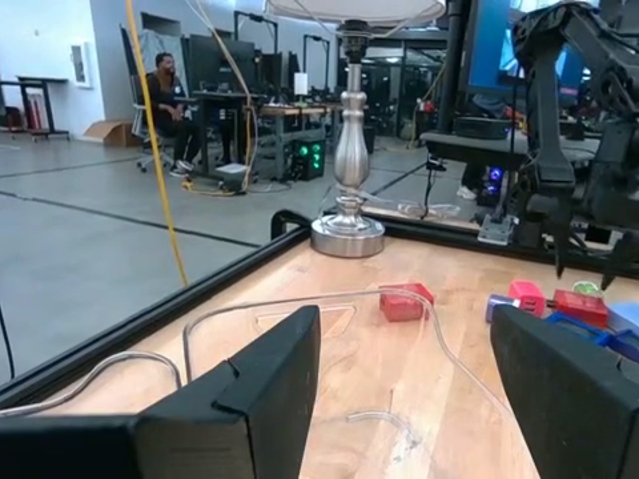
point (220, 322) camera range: 0.484 m.
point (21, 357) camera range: 1.803 m.
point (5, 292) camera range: 2.309 m.
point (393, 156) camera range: 5.968 m.
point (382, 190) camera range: 4.382 m.
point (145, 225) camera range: 3.364 m.
